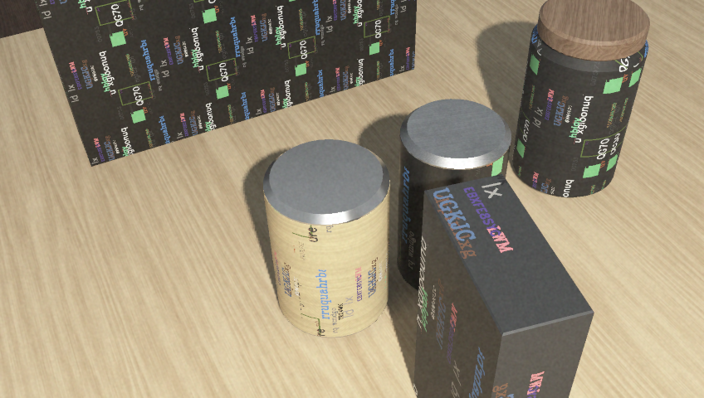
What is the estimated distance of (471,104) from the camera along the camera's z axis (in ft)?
1.55

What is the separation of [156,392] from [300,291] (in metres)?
0.11

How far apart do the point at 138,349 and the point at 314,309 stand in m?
0.12

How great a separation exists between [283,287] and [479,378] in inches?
7.00

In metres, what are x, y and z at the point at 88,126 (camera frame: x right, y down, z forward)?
(-0.207, -0.057, 0.602)

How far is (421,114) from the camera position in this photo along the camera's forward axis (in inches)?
18.34

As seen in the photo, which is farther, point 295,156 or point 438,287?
point 295,156

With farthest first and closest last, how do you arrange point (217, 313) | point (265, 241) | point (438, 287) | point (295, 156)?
point (265, 241) → point (217, 313) → point (295, 156) → point (438, 287)

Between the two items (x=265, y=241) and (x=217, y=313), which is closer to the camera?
(x=217, y=313)

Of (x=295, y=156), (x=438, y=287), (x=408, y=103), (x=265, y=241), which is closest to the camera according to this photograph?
(x=438, y=287)

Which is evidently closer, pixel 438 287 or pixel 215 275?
pixel 438 287

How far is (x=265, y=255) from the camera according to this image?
21.64 inches

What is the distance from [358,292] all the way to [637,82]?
0.794 ft

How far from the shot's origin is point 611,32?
1.640 ft

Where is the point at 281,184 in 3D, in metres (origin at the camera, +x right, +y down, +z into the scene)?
(-0.041, -0.008, 0.440)

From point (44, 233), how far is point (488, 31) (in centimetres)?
45.7

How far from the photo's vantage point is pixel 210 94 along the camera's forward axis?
24.98 inches

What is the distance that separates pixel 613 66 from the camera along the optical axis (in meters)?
0.50

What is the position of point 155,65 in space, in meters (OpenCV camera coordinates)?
(-0.152, -0.103, 0.596)

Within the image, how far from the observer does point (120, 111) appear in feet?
1.99

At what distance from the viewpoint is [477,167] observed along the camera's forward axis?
0.43 m

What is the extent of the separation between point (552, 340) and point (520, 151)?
0.975 feet

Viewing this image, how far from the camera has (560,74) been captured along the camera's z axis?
1.684 feet
